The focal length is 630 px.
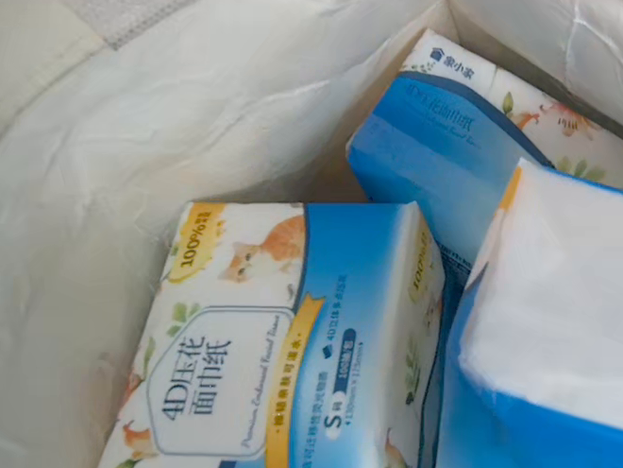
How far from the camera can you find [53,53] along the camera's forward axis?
206 mm

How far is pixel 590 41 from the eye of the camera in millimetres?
177

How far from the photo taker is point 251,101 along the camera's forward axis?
23.4 cm

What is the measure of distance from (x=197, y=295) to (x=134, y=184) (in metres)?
0.038

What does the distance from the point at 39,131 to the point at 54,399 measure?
73mm

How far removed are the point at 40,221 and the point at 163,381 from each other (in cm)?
5.5

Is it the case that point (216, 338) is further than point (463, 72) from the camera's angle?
No

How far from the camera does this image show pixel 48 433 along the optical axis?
221 millimetres

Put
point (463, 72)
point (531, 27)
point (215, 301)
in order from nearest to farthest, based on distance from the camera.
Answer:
point (531, 27), point (215, 301), point (463, 72)

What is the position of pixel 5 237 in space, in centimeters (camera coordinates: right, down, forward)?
(-7.7, 0.2, 20.9)

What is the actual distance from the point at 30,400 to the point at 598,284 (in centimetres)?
16.7

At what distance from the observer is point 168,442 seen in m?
0.211

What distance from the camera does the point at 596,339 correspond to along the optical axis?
0.378 feet

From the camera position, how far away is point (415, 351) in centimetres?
21.3

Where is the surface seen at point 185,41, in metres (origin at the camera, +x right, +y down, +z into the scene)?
(-0.033, -0.053, 0.213)

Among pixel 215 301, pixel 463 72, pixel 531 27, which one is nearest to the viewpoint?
pixel 531 27

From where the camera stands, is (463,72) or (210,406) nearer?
(210,406)

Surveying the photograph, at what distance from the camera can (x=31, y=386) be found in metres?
0.217

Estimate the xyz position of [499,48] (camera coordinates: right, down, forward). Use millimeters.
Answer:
(74, -69, 245)

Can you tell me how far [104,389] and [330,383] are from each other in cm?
7.9

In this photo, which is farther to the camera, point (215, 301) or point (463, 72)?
point (463, 72)

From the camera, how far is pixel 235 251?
238mm

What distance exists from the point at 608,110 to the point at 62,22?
0.540ft
